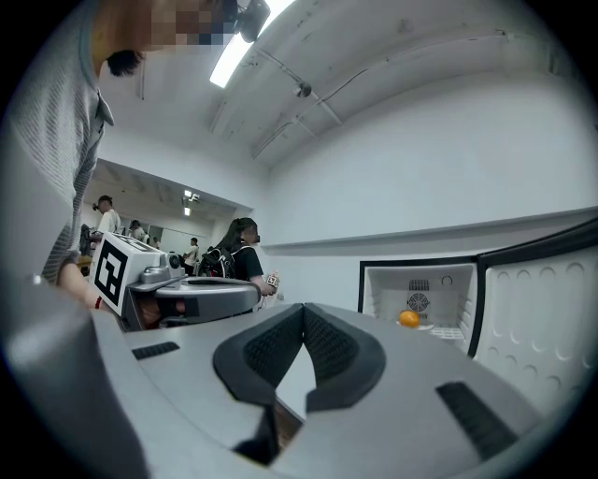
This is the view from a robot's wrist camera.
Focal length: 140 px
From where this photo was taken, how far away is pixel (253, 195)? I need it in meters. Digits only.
2.46
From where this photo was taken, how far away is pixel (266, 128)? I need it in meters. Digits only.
2.03
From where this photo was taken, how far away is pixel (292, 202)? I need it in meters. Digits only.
1.97
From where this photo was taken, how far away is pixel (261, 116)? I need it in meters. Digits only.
1.79
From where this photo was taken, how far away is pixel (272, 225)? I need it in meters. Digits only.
2.25
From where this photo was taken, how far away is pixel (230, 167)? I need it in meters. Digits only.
2.18
